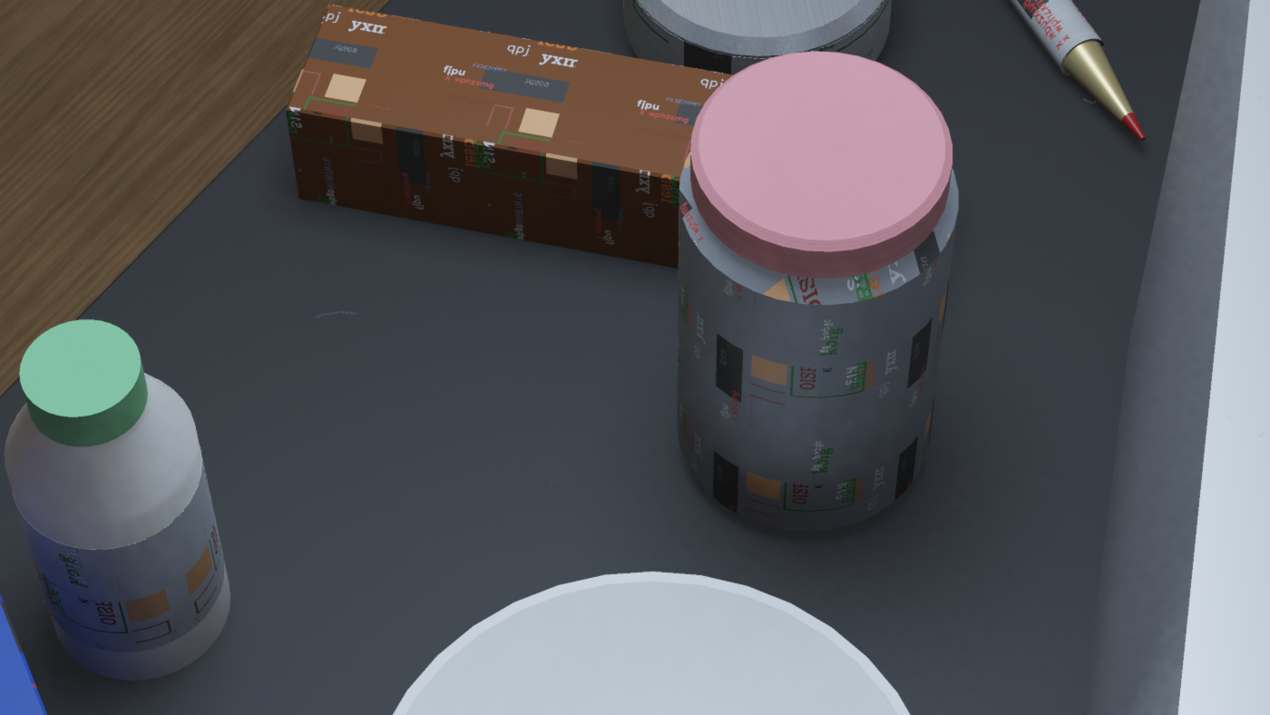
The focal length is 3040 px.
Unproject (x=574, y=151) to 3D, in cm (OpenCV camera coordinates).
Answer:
(-1.8, -6.0, 88.5)

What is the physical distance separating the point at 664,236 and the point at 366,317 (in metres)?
0.09

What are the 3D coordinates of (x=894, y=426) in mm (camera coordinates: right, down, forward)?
(70, 19, 824)

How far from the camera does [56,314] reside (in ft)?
5.74

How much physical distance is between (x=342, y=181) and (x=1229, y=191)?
0.41m

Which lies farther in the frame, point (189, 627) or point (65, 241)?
point (65, 241)

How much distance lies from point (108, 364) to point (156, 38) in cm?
115.0

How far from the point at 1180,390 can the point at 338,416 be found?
1.098 ft

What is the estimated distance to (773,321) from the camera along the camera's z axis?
776 mm

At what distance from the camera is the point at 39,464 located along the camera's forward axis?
2.511 feet

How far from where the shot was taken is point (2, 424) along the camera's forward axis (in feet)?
2.89

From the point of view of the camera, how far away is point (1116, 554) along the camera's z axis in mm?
776

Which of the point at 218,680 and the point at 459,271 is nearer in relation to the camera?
the point at 218,680

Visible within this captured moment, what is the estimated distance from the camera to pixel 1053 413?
88.2 cm

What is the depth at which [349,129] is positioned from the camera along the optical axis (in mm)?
897

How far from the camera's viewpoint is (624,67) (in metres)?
0.91
